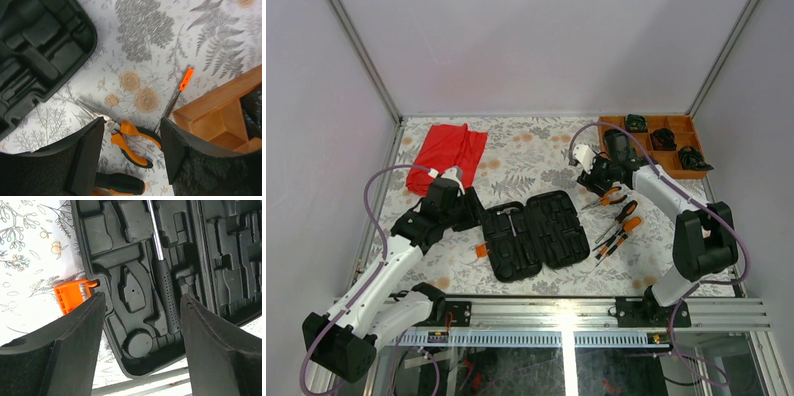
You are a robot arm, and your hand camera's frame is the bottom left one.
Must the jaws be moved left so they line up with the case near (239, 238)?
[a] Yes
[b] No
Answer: [b]
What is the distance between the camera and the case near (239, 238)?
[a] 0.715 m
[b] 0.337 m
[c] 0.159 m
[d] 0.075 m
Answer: [b]
